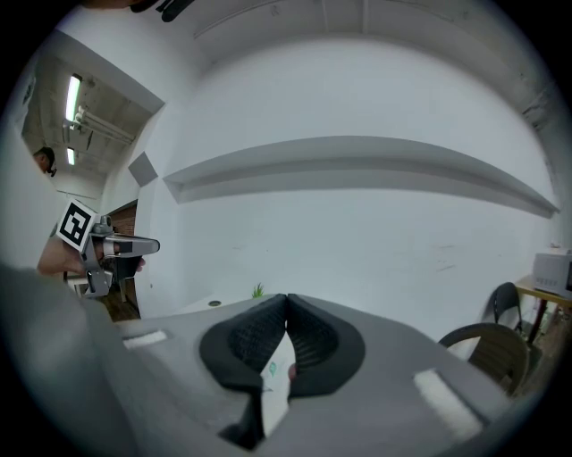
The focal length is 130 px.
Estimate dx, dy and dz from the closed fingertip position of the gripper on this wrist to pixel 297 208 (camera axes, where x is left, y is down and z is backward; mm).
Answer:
(-56, -147, -520)

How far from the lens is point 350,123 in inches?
16.96

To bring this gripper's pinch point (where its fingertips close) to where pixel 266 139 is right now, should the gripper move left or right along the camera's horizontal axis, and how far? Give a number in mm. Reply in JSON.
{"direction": "left", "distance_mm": 79}

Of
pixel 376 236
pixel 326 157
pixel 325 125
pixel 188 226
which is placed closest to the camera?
pixel 325 125

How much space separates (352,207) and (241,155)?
57.2 centimetres

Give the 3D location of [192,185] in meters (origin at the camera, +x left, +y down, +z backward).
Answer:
(0.677, -0.311, -0.831)

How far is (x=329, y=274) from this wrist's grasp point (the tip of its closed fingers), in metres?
0.52

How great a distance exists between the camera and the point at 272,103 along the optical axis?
1.758 ft

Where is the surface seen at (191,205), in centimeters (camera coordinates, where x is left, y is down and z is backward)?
(65.5, -15.7, -81.2)

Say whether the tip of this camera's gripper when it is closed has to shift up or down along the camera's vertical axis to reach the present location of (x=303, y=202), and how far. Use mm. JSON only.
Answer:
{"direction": "up", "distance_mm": 176}

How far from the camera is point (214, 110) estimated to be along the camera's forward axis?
0.65m

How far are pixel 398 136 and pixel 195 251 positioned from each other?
3.987 feet

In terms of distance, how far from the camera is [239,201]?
0.71 m

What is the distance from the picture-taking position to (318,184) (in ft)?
2.00

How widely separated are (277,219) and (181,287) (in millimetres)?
873

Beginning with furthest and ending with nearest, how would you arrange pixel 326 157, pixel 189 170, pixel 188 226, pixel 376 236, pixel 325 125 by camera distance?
1. pixel 188 226
2. pixel 189 170
3. pixel 326 157
4. pixel 376 236
5. pixel 325 125

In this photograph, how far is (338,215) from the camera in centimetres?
57.7

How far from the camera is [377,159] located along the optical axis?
54.4 centimetres

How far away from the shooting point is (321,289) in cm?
56.6

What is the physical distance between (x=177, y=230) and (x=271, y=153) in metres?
0.86

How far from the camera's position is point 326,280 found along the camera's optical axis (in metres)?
0.56

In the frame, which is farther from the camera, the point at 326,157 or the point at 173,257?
the point at 173,257

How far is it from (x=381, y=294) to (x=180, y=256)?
4.036 ft

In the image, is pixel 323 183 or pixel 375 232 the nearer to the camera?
pixel 375 232

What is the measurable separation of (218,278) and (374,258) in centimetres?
81.5

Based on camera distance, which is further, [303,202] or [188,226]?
[188,226]

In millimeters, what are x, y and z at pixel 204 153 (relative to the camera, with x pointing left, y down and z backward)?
(445, -403, -607)
